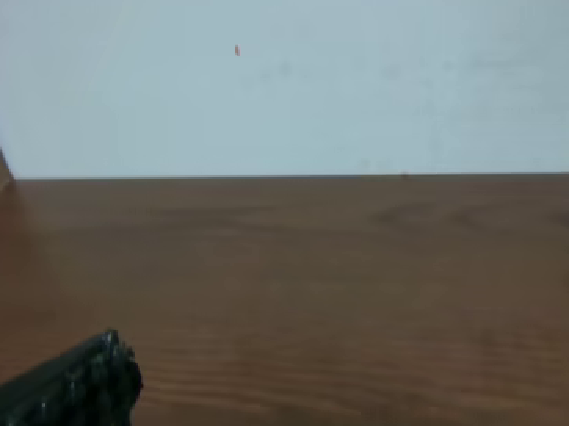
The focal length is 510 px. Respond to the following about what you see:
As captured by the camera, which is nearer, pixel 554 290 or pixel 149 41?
pixel 554 290

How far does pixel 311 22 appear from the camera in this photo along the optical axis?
55.9 centimetres

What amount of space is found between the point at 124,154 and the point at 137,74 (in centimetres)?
11.4

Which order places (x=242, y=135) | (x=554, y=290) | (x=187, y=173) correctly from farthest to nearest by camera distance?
(x=187, y=173) → (x=242, y=135) → (x=554, y=290)

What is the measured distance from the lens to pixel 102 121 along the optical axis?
681 mm

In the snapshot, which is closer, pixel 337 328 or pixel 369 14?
pixel 337 328

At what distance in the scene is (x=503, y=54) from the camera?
1.736ft

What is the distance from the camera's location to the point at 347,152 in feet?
2.078

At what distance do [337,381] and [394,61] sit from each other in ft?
1.170

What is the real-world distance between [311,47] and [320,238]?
0.218 m

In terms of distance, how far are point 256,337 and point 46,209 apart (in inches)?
14.68

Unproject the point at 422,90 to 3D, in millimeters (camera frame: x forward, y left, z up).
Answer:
(571, -160, 143)

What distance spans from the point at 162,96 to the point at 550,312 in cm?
49.7

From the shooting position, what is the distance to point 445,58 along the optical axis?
0.546 metres

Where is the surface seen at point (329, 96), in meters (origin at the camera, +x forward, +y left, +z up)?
(0.599, -0.055, 0.139)

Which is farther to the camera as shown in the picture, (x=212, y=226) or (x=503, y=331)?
(x=212, y=226)

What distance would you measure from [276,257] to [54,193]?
0.348m

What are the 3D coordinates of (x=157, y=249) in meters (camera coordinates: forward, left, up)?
(0.568, 0.131, -0.038)

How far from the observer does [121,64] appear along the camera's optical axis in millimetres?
635

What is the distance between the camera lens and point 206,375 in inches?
16.23

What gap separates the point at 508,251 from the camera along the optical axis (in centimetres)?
47.9

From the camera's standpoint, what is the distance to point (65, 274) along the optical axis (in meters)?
0.552

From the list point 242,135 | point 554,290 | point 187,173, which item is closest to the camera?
point 554,290
